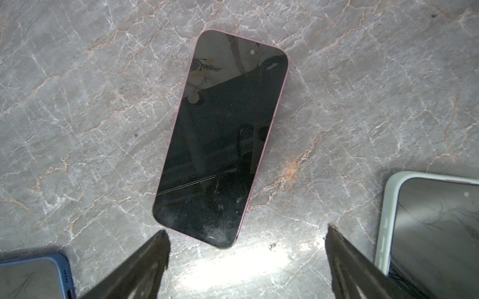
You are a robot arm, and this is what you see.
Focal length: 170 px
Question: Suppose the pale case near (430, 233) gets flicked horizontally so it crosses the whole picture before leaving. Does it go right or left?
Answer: Left.

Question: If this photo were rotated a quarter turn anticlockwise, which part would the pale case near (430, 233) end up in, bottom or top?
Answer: Top.

